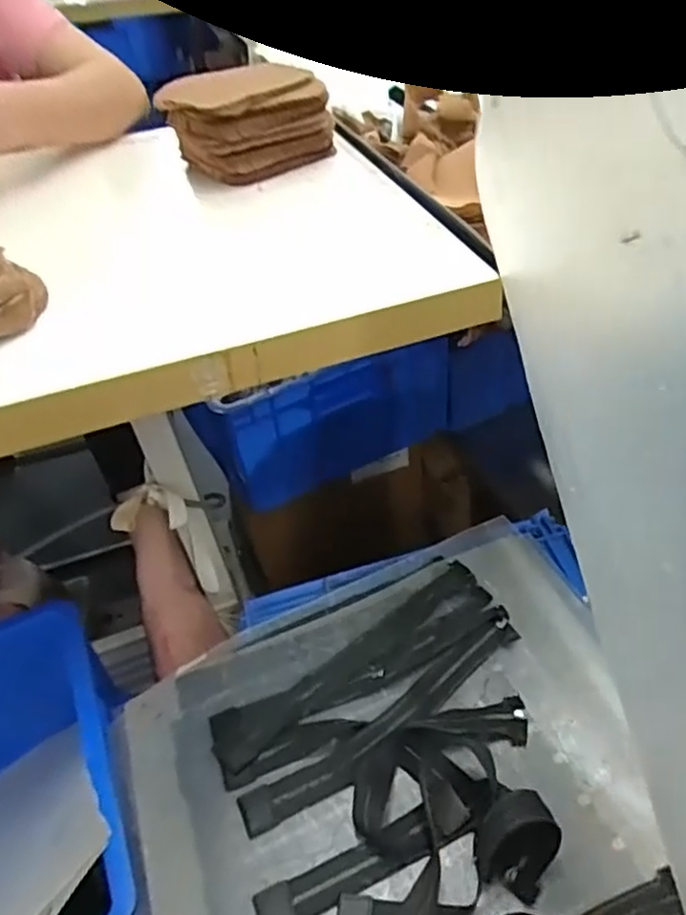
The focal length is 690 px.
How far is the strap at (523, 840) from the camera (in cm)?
51.8
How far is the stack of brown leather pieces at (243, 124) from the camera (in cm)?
72.9
